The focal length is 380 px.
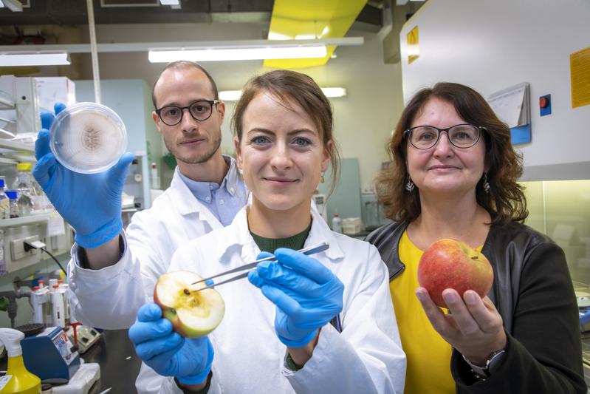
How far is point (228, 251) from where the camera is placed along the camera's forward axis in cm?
115

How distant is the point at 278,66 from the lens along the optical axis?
5.67m

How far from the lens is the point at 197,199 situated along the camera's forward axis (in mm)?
1693

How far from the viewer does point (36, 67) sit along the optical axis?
556 centimetres

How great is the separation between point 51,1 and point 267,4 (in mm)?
2761

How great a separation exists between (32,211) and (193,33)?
4.64 meters

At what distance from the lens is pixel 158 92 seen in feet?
5.33

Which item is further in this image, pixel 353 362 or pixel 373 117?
pixel 373 117

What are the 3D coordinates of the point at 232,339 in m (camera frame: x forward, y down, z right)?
(1.02, 0.38, -0.17)

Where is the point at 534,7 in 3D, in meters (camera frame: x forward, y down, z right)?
(1.75, -0.87, 1.10)

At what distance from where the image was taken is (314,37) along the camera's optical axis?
16.3ft

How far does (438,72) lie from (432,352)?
1.91 metres

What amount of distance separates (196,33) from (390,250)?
5823mm

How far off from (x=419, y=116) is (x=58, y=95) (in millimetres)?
2726

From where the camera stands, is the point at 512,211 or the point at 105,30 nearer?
the point at 512,211

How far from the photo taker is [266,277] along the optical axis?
0.83 meters

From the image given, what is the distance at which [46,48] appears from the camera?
370 centimetres

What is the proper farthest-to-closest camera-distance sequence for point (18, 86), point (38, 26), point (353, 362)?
1. point (38, 26)
2. point (18, 86)
3. point (353, 362)

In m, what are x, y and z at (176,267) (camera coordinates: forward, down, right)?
(1.14, 0.21, -0.36)

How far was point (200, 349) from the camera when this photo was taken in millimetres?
843

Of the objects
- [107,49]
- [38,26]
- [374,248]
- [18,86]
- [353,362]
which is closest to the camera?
[353,362]

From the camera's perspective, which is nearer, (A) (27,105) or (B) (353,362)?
(B) (353,362)

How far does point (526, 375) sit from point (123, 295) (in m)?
1.07
